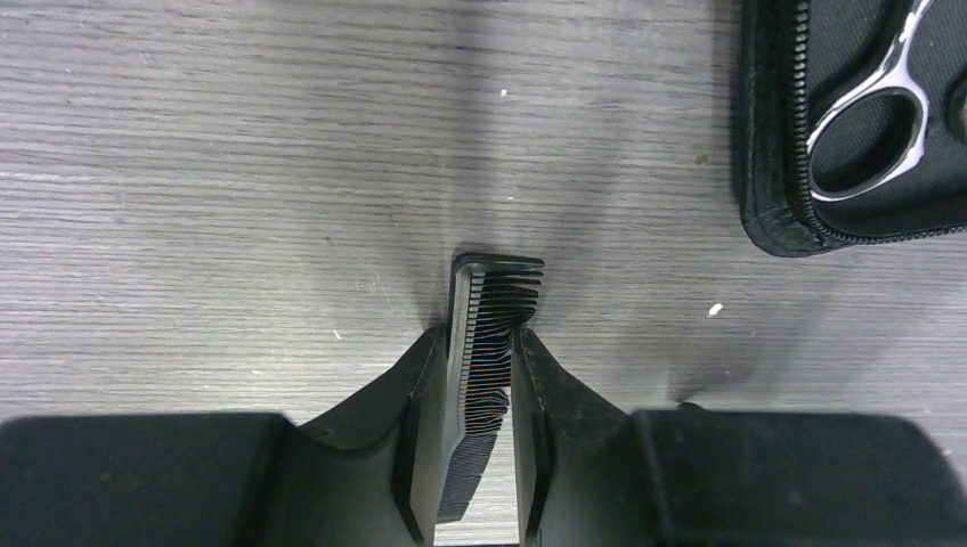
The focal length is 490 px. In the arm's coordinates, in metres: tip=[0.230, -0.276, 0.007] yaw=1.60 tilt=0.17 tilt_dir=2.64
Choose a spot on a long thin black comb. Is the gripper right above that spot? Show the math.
Long thin black comb: at (495, 282)
Where the gripper would land: (472, 335)
Gap right in the picture: about 0.006 m
Gap up in the picture: about 0.023 m
Picture right, in the arm's axes = (cos(yaw), sin(yaw)) = (cos(1.60), sin(1.60)) = (-0.029, 1.000)
Picture up, in the arm's axes = (-sin(yaw), cos(yaw)) = (-1.000, -0.029)
Move = gap right * picture right + gap up * picture up = 0.006 * (-0.029, 1.000) + 0.023 * (-1.000, -0.029) = (-0.023, 0.005) m
Target = tip + move = (0.230, -0.276) + (-0.023, 0.005) = (0.207, -0.271) m
Distance to move = sqrt((-0.023)^2 + 0.005^2) = 0.024 m
Lined up (within 0.02 m)? 0.024 >= 0.02, so no
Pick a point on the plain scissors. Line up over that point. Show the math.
Plain scissors: at (887, 80)
Where the gripper would land: (472, 335)
Gap right in the picture: about 0.076 m
Gap up in the picture: about 0.081 m
Picture right, in the arm's axes = (cos(yaw), sin(yaw)) = (cos(1.60), sin(1.60)) = (-0.029, 1.000)
Picture up, in the arm's axes = (-sin(yaw), cos(yaw)) = (-1.000, -0.029)
Move = gap right * picture right + gap up * picture up = 0.076 * (-0.029, 1.000) + 0.081 * (-1.000, -0.029) = (-0.083, 0.074) m
Target = tip + move = (0.230, -0.276) + (-0.083, 0.074) = (0.147, -0.202) m
Distance to move = sqrt((-0.083)^2 + 0.074^2) = 0.111 m
Lined up before moving (within 0.02 m)? 0.111 >= 0.02, so no
